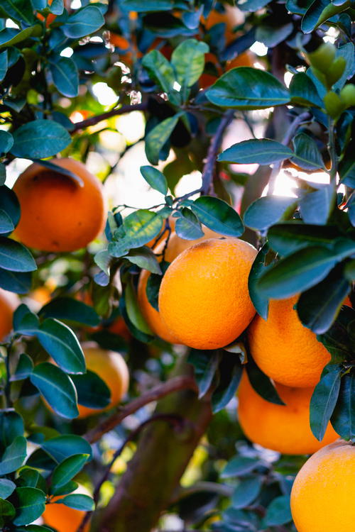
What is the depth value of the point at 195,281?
Somewhere near 65.9 centimeters.
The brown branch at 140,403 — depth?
Looks like 88.7 centimeters.
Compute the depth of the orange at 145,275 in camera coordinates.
Looks like 77.4 centimeters.
